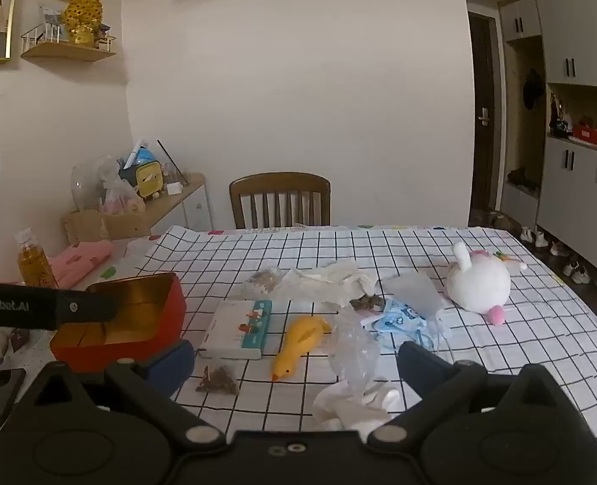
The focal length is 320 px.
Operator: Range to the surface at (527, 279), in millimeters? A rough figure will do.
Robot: 497 millimeters
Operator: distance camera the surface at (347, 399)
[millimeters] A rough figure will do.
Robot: 304 millimeters
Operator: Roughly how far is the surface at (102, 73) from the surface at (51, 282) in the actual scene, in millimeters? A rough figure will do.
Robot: 1041 millimeters
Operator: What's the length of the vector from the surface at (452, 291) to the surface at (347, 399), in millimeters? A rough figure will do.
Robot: 251 millimeters
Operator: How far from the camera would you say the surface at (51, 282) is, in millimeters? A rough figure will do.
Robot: 492 millimeters
